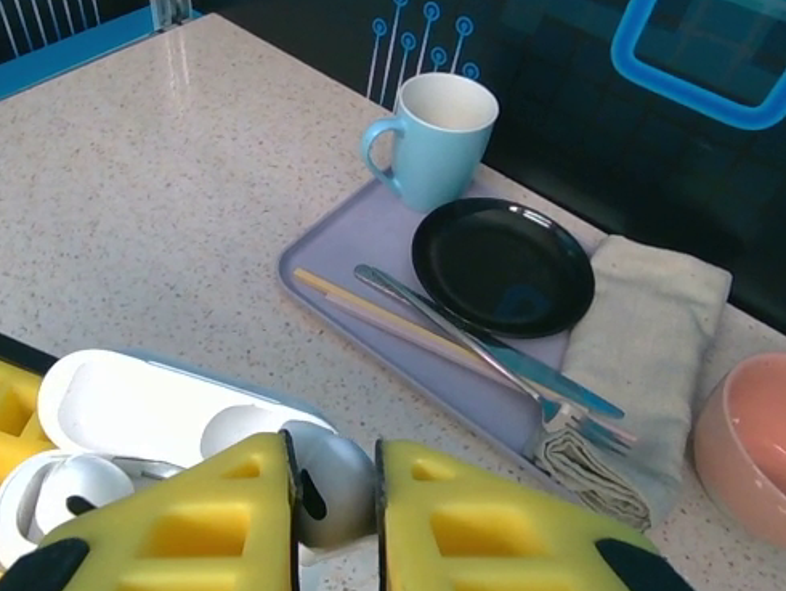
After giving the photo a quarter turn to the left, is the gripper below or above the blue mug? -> below
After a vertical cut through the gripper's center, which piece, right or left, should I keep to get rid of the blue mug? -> left
